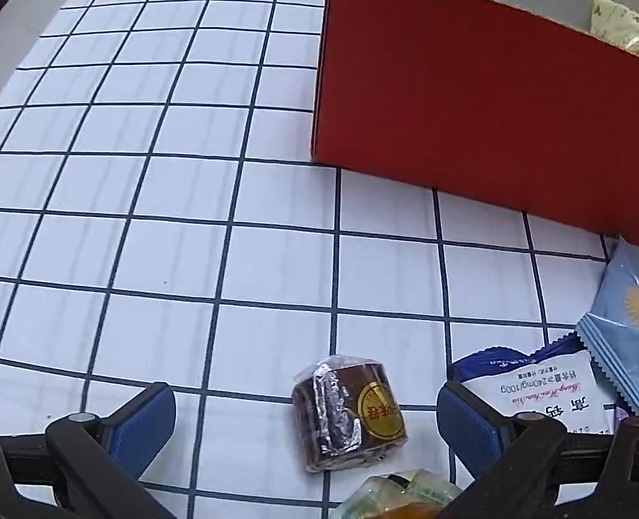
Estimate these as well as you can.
Any idea how far pixel (x=285, y=137) is from pixel (x=605, y=471)? In inches, please. A rough figure will do.
=> Roughly 8 inches.
Tell which is farther away: pixel (x=605, y=471) or pixel (x=626, y=88).
=> Pixel (x=626, y=88).
Depth reading at pixel (x=285, y=137)? In inches, please. A rough figure will do.
=> Roughly 10 inches.
